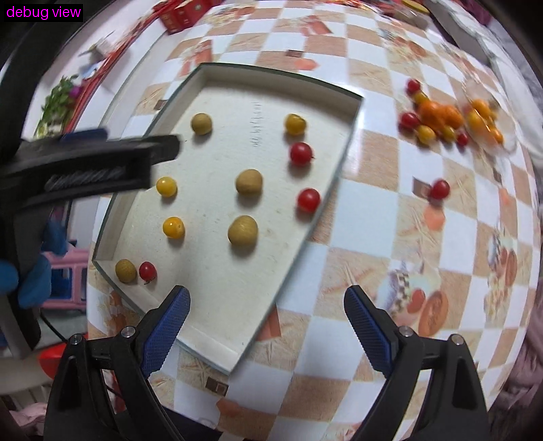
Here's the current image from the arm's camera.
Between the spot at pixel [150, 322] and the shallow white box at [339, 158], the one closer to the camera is the spot at pixel [150, 322].
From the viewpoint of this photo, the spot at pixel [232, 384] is 0.183 m away.
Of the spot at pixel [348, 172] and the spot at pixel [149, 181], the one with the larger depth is the spot at pixel [348, 172].
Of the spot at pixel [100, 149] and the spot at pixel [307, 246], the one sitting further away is the spot at pixel [307, 246].
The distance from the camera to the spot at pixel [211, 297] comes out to 0.195 m.
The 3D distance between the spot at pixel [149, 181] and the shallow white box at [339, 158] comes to 0.172 m.
